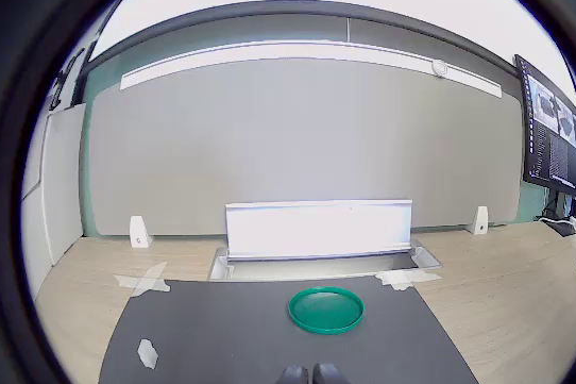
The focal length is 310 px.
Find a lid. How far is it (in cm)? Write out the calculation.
Pixel: (325, 309)
Opposite edges: (288, 310), (365, 310)
Apparent size = 365 - 288 = 77 px
True size ≈ 8.8 cm
Depth = focal length * true size / apparent size = 310 * 8.8 / 77 = 35.4 cm
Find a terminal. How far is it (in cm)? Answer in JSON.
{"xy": [146, 352], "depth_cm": 20.3}
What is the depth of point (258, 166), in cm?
46.9
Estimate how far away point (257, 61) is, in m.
0.406
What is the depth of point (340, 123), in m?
0.462
